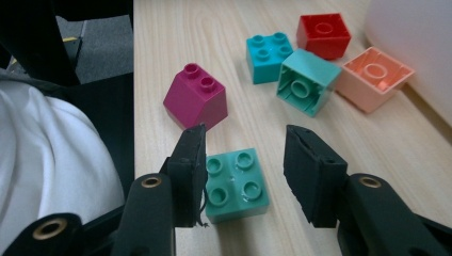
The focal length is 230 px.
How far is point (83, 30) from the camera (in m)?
1.291
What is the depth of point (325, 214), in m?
0.075
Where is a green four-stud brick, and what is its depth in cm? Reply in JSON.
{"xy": [235, 185], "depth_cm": 11.6}
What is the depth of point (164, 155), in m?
0.149
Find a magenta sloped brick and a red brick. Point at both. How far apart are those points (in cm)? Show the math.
Magenta sloped brick: at (195, 97), depth ≈ 13.9 cm
Red brick: at (323, 35), depth ≈ 17.5 cm
Difference in the image plane ≈ 10.6 cm
Depth difference = 17.5 - 13.9 = 3.6 cm
Straight-line distance = √(difference in the image plane² + depth difference²) = √(10.6² + 3.6²) = 11.2 cm
